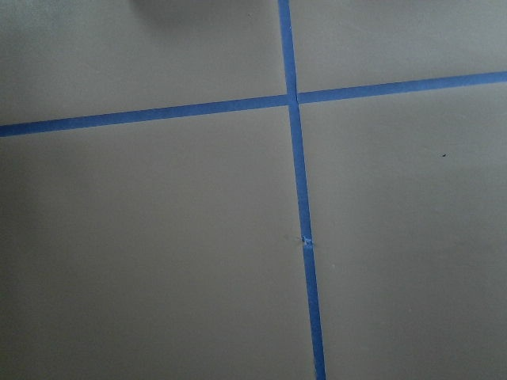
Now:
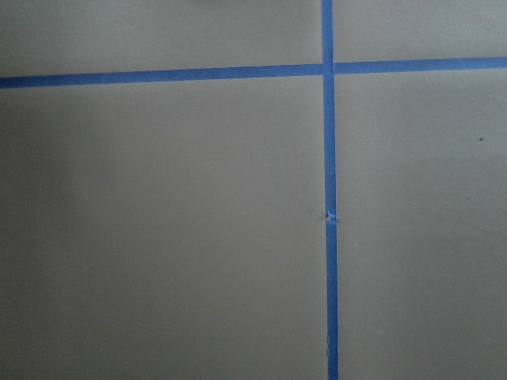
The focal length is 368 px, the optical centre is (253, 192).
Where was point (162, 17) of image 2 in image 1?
[126, 59]
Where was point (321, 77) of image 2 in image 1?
[287, 107]
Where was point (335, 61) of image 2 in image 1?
[299, 91]
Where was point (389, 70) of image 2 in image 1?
[351, 96]
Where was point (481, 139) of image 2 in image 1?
[444, 155]
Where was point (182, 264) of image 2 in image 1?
[165, 299]
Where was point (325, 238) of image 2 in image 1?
[304, 262]
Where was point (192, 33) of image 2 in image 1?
[157, 73]
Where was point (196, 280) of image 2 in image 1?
[180, 314]
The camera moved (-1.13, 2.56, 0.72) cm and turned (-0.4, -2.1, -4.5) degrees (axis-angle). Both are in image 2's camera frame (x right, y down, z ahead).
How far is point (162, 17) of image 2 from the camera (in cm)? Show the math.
Match in image 1: (126, 59)
Lens distortion: small
Corrected for the turn = (126, 59) rotated by (0.4, 2.1, 4.5) degrees = (151, 49)
Shift in y = 49 - 17 = 32 px
Pixels from centre = 49 - 192 = -143 px
Depth = (focal length * move down - pixels from centre * move ahead) / shift = (368 * 2.56 - (-143) * 0.72) / 32 = (942.08 - (-102.96)) / 32 = 1045.04 / 32 = 32.7 cm
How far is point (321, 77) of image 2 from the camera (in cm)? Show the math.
Match in image 1: (287, 107)
Lens distortion: small
Corrected for the turn = (287, 107) rotated by (0.4, 2.1, 4.5) degrees = (307, 107)
Shift in y = 107 - 77 = 30 px
Pixels from centre = 107 - 192 = -85 px
Depth = (focal length * move down - pixels from centre * move ahead) / shift = (368 * 2.56 - (-85) * 0.72) / 30 = (942.08 - (-61.2)) / 30 = 1003.28 / 30 = 33.4 cm
